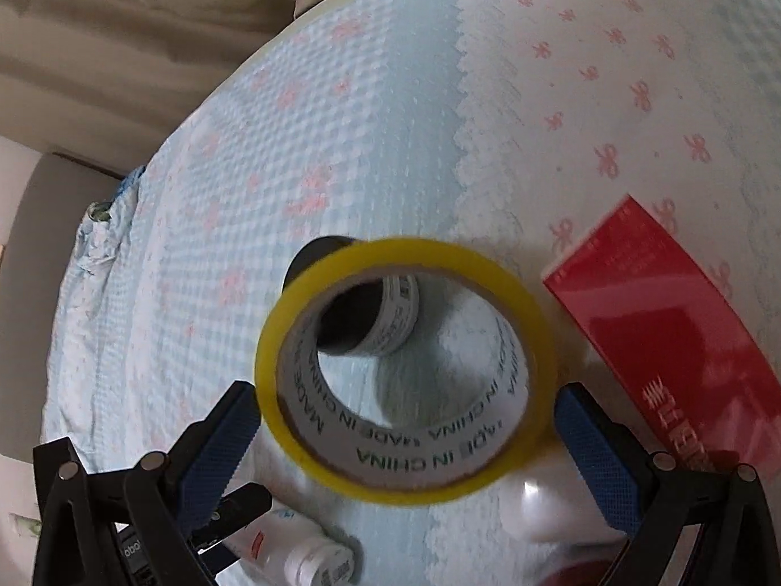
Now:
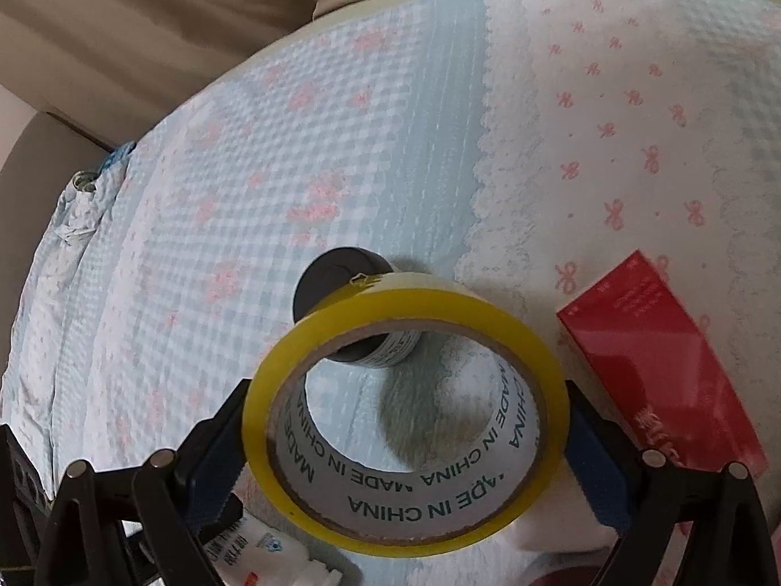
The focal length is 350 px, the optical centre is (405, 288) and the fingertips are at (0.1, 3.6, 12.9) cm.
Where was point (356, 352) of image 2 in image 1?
[354, 332]
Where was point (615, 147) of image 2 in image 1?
[600, 90]
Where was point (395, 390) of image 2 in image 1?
[398, 377]
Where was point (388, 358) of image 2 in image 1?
[386, 340]
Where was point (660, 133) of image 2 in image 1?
[648, 68]
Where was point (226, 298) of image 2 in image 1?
[235, 302]
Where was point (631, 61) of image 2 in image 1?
[607, 0]
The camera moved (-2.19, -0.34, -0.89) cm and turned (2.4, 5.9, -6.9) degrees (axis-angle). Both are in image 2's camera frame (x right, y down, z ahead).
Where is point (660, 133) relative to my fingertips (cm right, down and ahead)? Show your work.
Same point in image 1: (648, 68)
Lens distortion: too large to triangulate
Depth ≈ 14.3 cm
Right of the camera ≈ 14.4 cm
Down from the camera ≈ -8.7 cm
Offset = (right, down, depth) - fingertips = (14.4, -8.7, 14.3) - (0.1, 3.6, 12.9) = (14.3, -12.3, 1.4) cm
Is that point where the fingertips would close? no
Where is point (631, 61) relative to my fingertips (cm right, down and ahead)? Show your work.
Same point in image 1: (607, 0)
Lens distortion: too large to triangulate
Depth ≈ 16.1 cm
Right of the camera ≈ 15.3 cm
Down from the camera ≈ -15.4 cm
Offset = (right, down, depth) - fingertips = (15.3, -15.4, 16.1) - (0.1, 3.6, 12.9) = (15.2, -19.0, 3.2) cm
Is that point where the fingertips would close? no
